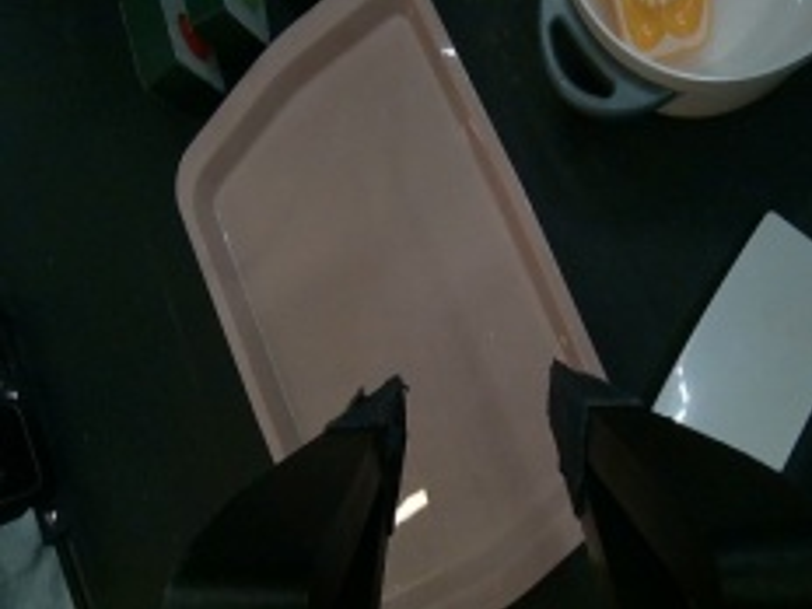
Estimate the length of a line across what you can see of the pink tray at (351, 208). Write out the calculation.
Physical span ≈ 15.2 cm
Edges: (244, 374), (540, 239)
Span in pixels = √((540 − 244)² + (374 − 239)²) = 325 px
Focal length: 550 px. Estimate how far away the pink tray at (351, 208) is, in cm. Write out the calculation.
Depth = focal length × physical span / span in pixels = 550 × 15.2 / 325 = 25.7 cm
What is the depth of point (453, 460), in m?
0.26
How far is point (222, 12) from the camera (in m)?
0.25
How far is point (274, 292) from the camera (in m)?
0.28
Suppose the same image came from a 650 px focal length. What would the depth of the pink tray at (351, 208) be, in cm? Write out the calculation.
Depth = focal length × physical span / span in pixels = 650 × 15.2 / 325 = 30.4 cm
